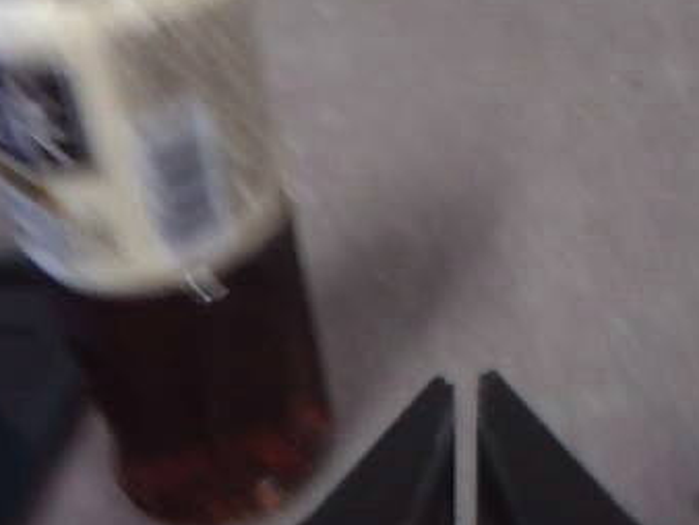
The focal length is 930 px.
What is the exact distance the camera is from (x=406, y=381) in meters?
0.32

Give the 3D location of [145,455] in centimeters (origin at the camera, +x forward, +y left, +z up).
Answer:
(26.5, 5.4, -5.1)

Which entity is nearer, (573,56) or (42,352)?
(42,352)

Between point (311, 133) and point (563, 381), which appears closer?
point (563, 381)

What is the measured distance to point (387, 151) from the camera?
16.47 inches

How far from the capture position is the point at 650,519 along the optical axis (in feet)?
0.87

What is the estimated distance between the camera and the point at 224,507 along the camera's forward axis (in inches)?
10.91

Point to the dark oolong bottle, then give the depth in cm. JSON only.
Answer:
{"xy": [145, 187], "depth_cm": 20.2}

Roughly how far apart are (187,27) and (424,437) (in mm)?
113

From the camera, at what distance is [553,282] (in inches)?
13.53

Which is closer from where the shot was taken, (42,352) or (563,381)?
(563,381)

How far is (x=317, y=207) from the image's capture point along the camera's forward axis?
39.4cm

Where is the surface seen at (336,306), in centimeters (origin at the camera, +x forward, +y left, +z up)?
(34.8, 0.5, -1.6)

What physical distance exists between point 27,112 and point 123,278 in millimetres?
45

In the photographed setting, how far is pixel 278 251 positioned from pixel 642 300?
0.508 feet

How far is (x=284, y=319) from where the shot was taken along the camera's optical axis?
0.825 ft

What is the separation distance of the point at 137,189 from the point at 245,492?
110mm

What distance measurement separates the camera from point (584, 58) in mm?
462
